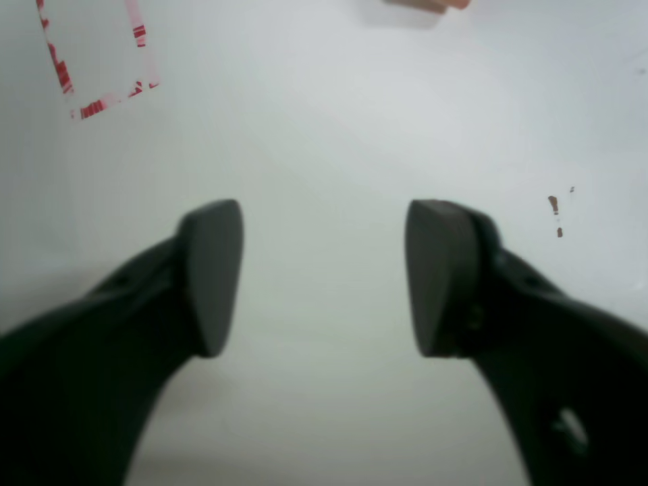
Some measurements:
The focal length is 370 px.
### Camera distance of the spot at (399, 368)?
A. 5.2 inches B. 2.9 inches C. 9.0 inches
C.

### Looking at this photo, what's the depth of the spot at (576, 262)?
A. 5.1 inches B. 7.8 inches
B.

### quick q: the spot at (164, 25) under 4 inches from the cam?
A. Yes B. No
B.

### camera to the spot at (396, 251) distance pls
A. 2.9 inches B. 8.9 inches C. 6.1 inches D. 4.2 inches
B.

